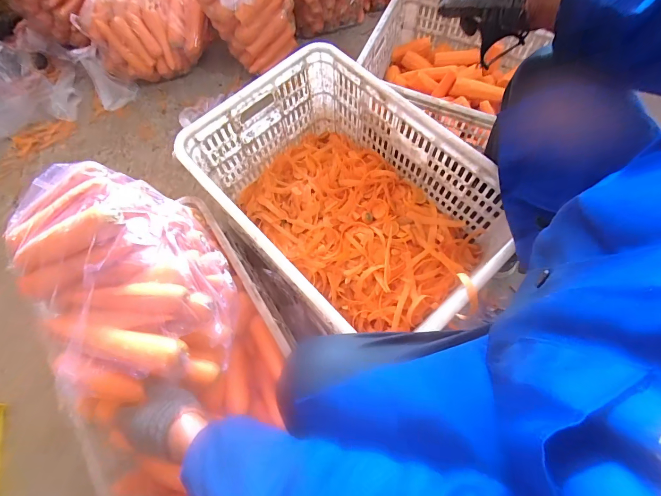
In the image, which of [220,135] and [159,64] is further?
[159,64]

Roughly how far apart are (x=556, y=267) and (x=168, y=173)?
1106 millimetres

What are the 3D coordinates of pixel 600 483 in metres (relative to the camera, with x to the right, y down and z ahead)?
(0.137, 0.119, 0.172)

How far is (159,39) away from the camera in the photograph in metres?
1.079

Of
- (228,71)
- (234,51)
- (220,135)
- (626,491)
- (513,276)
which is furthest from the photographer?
(228,71)

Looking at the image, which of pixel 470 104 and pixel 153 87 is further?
pixel 153 87

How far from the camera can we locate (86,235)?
1.615 feet

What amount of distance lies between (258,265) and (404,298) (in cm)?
35.6

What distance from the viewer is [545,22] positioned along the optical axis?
0.442 m

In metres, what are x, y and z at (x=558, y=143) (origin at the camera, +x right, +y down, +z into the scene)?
(0.332, -0.152, 0.497)

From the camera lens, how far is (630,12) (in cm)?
36.8

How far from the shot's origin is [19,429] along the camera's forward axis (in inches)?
31.81

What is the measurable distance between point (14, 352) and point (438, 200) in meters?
1.229

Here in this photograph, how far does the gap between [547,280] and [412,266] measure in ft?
1.496

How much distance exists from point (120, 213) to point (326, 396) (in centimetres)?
38.5

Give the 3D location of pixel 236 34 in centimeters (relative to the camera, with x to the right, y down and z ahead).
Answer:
(-28.4, -64.6, 103.3)

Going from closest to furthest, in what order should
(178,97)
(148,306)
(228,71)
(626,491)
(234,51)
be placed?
(626,491)
(148,306)
(234,51)
(178,97)
(228,71)

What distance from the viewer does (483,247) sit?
793 millimetres

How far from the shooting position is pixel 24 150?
3.868ft

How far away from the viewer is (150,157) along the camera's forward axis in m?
1.088

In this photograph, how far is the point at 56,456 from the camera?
30.08 inches

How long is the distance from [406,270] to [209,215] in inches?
17.45

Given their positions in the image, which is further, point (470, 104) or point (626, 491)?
point (470, 104)
